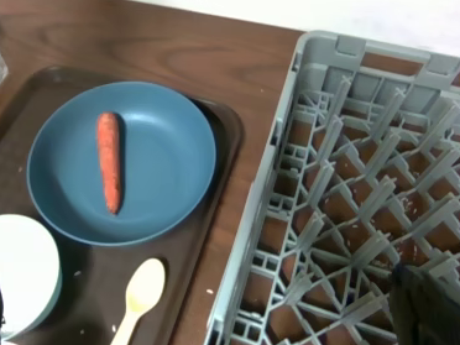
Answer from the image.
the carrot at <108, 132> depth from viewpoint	47.4 cm.
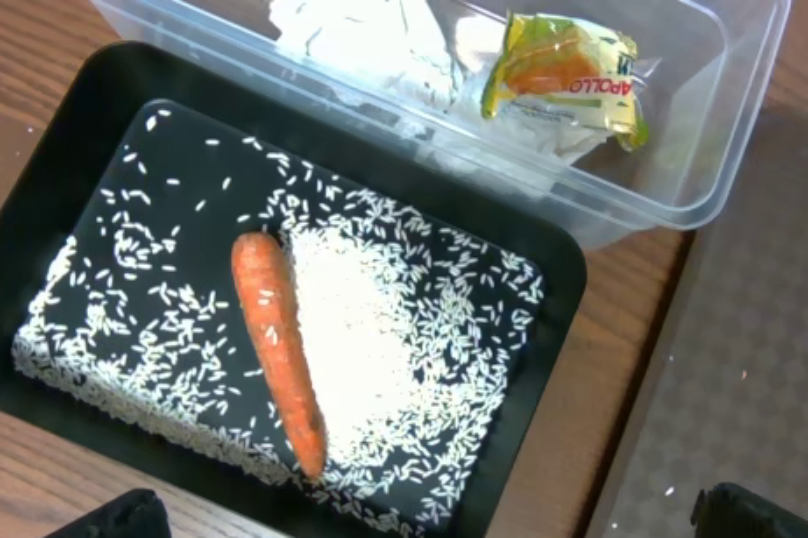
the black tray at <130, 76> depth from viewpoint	29.7 cm.
